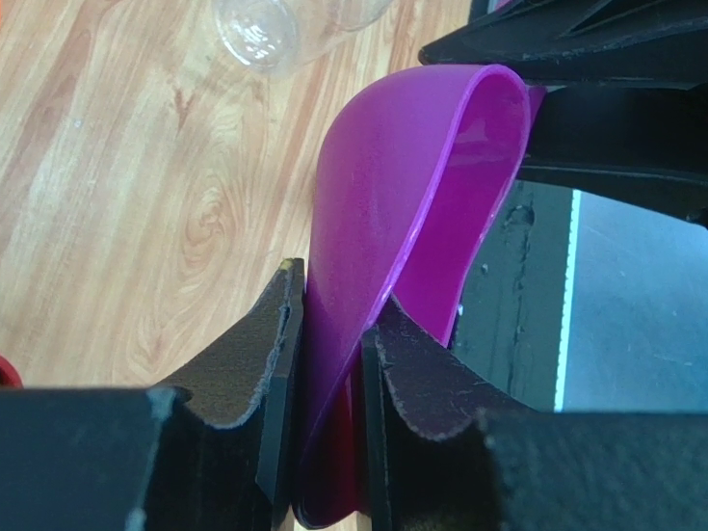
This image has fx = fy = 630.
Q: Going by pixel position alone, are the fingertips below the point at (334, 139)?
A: yes
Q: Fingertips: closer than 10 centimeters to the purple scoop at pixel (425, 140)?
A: yes
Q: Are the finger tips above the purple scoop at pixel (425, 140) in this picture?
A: no
